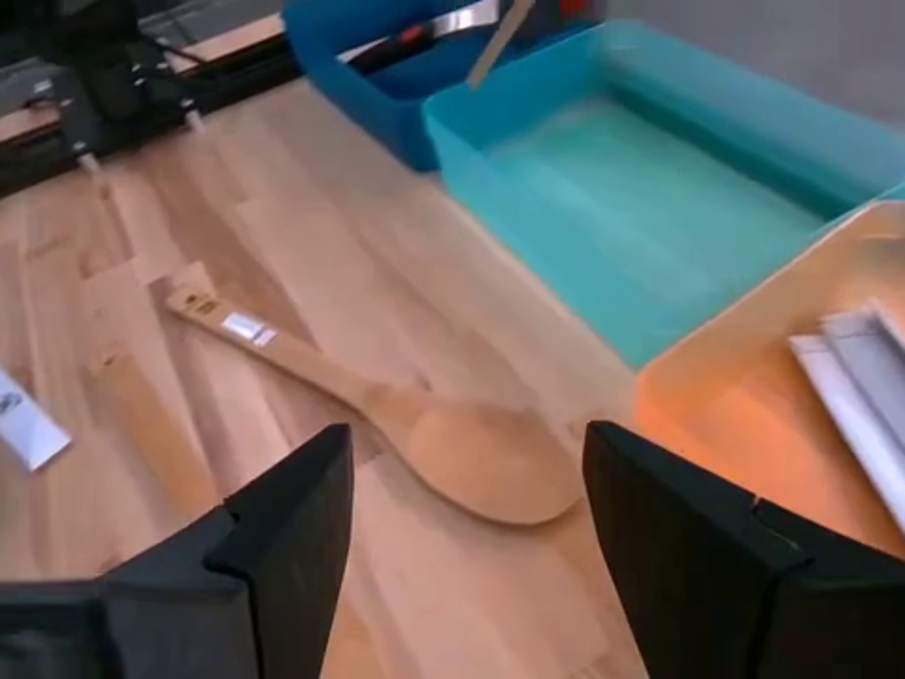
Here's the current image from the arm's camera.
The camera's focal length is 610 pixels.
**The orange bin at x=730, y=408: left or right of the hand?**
right

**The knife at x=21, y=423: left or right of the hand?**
left

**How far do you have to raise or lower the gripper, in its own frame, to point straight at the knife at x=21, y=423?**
12.3 cm down

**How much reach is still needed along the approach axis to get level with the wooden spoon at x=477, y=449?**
17.9 cm

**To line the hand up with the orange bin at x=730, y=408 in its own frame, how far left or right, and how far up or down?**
14.9 cm right / 8.7 cm down

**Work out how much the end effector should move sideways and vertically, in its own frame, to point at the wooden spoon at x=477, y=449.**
1.8 cm right / 10.7 cm down

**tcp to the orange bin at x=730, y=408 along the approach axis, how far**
18.7 cm

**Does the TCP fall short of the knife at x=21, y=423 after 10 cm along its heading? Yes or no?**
yes

